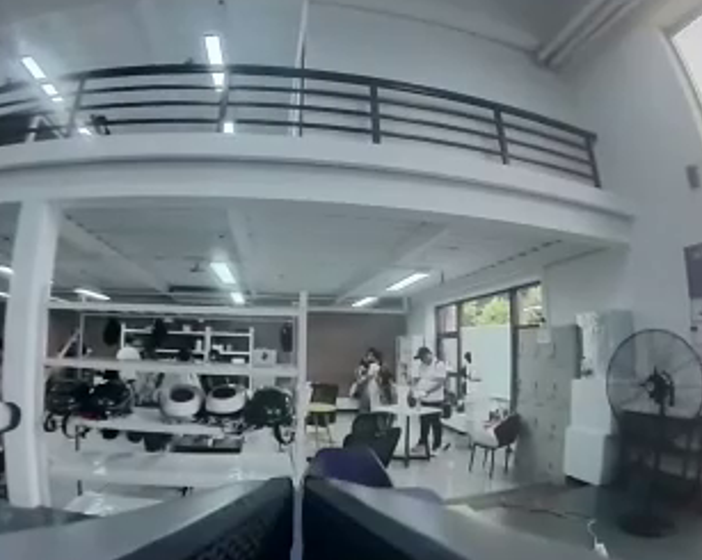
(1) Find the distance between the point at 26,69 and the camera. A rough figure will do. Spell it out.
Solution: twelve feet
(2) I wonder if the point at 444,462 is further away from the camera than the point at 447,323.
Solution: no
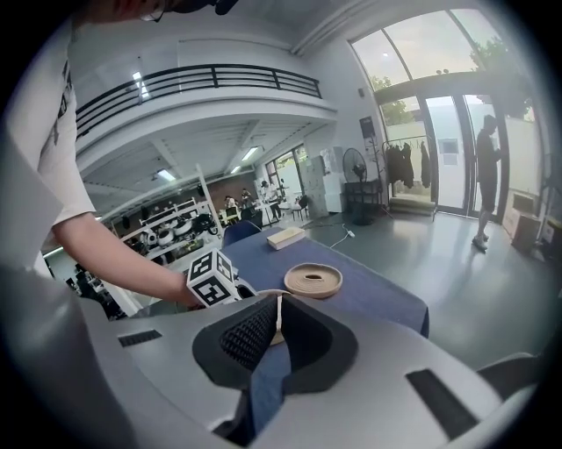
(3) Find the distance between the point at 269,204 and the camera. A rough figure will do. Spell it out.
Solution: sixteen feet
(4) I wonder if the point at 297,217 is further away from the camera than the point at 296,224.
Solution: yes
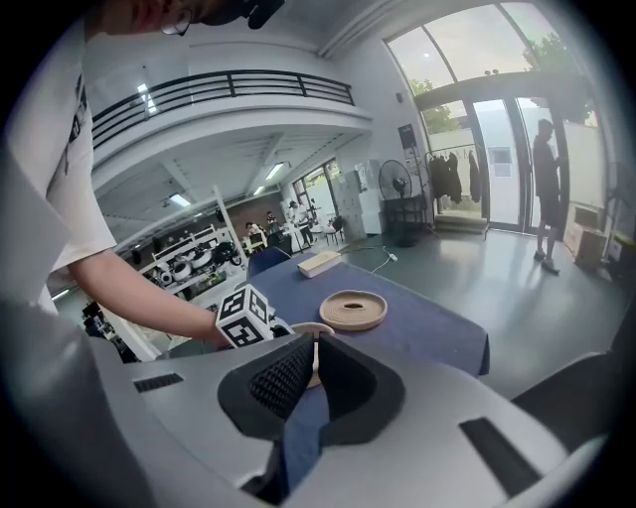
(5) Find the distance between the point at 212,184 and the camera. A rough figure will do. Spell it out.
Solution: eleven feet
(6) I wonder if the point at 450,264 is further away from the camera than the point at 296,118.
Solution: no
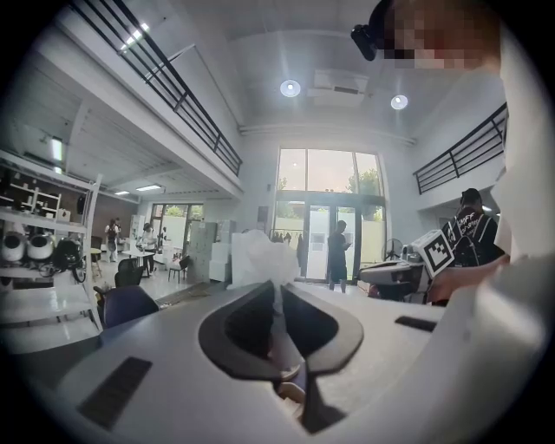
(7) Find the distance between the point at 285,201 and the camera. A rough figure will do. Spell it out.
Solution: fourteen feet
